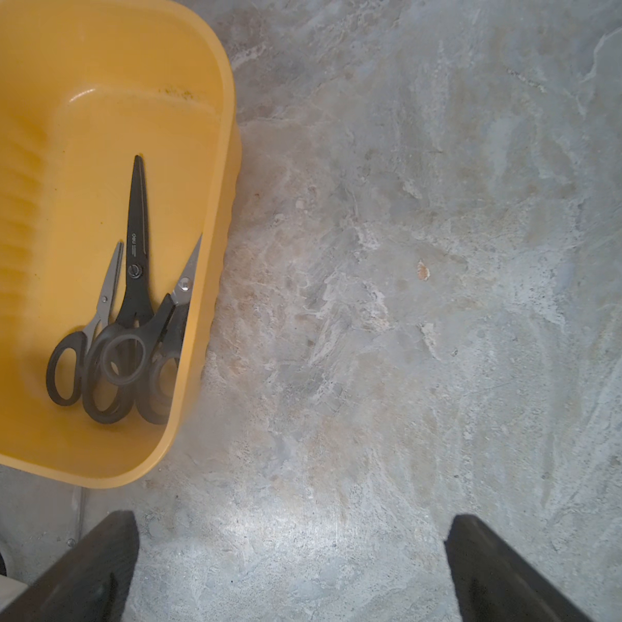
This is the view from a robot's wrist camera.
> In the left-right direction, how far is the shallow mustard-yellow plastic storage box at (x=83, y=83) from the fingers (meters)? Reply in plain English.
For the shallow mustard-yellow plastic storage box at (x=83, y=83): 0.149 m to the left.
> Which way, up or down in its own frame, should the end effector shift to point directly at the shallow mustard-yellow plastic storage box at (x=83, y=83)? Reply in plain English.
In the end effector's frame, the vertical direction toward the shallow mustard-yellow plastic storage box at (x=83, y=83) is up.
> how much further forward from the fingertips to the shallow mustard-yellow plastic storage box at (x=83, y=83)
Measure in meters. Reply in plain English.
Roughly 0.230 m.
